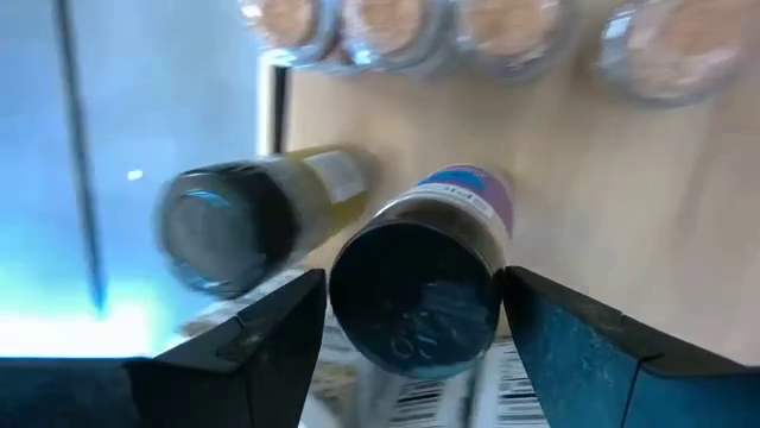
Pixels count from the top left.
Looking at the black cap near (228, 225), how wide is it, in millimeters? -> 43 mm
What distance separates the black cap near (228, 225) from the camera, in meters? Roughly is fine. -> 0.12 m
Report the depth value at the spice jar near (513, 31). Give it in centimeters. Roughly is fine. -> 12 cm
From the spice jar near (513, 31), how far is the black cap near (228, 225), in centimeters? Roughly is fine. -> 10 cm
